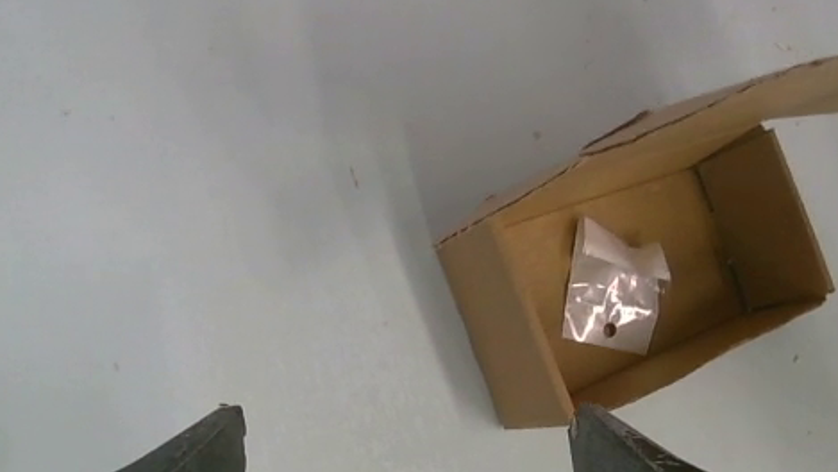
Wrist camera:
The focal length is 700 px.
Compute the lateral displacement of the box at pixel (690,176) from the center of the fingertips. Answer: Right 159 mm
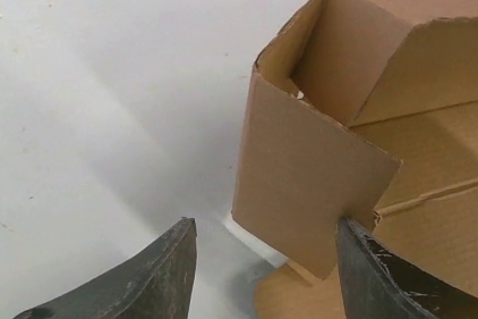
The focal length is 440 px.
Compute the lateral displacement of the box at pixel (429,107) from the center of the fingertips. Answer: Right 91 mm
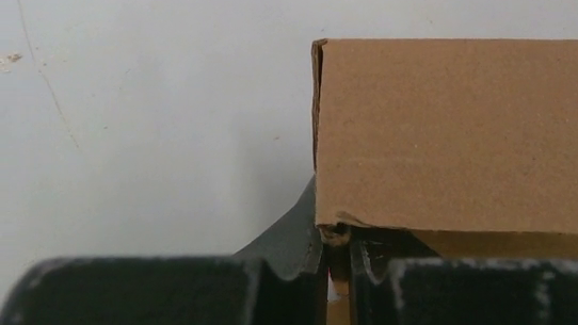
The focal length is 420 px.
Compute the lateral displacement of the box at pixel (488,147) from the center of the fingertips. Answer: Right 34 mm
